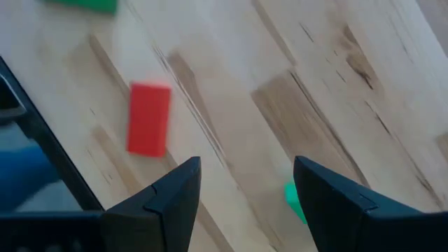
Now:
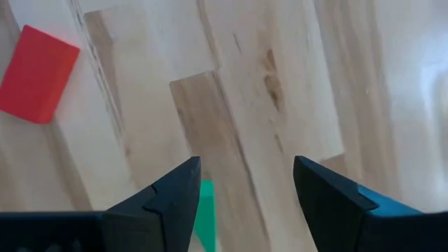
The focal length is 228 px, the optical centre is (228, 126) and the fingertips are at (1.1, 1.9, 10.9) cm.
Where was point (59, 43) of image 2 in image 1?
[156, 89]
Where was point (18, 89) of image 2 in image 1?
[139, 134]
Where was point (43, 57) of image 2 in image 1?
[148, 104]
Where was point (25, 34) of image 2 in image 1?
[133, 91]
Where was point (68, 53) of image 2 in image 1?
[164, 95]
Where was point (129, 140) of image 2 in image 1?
[227, 155]
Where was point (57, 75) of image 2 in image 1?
[161, 116]
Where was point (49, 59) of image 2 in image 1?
[152, 104]
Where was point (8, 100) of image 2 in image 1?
[135, 144]
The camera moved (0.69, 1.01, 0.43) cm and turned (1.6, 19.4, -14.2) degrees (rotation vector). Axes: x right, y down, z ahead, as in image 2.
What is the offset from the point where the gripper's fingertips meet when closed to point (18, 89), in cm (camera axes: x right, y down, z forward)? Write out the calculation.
Match in image 1: (139, 134)
Lens distortion: small
Without the rotation = (139, 134) rotated by (-1.6, -19.4, 14.2) degrees = (33, 105)
Disparity in y = 105 - 89 = 16 px
Pixels from centre = 105 - 126 = -21 px
Depth = (focal length * move down - pixels from centre * move ahead) / disparity = (228 * 1.01 - (-21) * 0.43) / 16 = (230.28 - (-9.03)) / 16 = 239.31 / 16 = 15.0 cm
Right of the camera ~ -14.0 cm
Down from the camera ~ -2.4 cm
Offset = (right, down, depth) - fingertips = (-14.0, -2.4, 15.0) - (1.1, 1.9, 10.9) = (-15.1, -4.3, 4.1) cm
Is that point where the fingertips would close? no
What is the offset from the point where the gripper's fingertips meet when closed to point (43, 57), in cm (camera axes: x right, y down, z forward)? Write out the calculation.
Match in image 1: (148, 104)
Lens distortion: small
Without the rotation = (148, 104) rotated by (-1.6, -19.4, 14.2) degrees = (56, 73)
Disparity in y = 73 - 57 = 16 px
Pixels from centre = 73 - 126 = -53 px
Depth = (focal length * move down - pixels from centre * move ahead) / disparity = (228 * 1.01 - (-53) * 0.43) / 16 = (230.28 - (-22.79)) / 16 = 253.07 / 16 = 15.8 cm
Right of the camera ~ -13.1 cm
Down from the camera ~ -4.9 cm
Offset = (right, down, depth) - fingertips = (-13.1, -4.9, 15.8) - (1.1, 1.9, 10.9) = (-14.2, -6.8, 4.9) cm
Is that point where the fingertips would close? no
